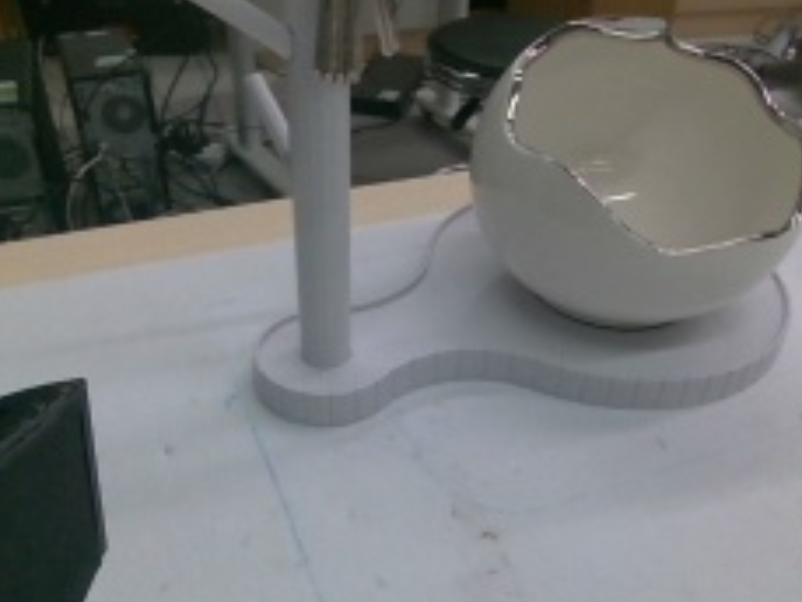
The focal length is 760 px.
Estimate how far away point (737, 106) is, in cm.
32.9
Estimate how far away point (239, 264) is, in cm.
38.3
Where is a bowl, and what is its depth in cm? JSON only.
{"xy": [646, 166], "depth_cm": 35.7}
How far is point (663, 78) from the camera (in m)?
0.334
